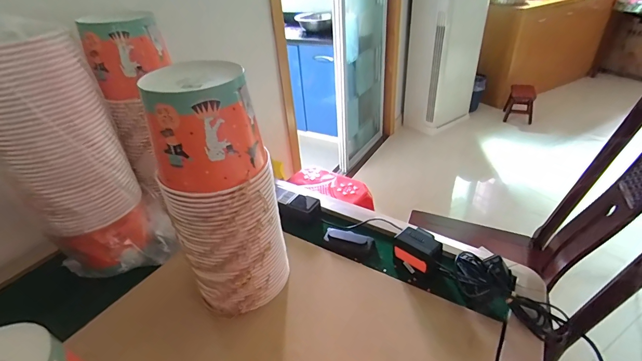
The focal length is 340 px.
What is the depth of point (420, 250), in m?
0.595
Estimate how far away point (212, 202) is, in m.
0.442
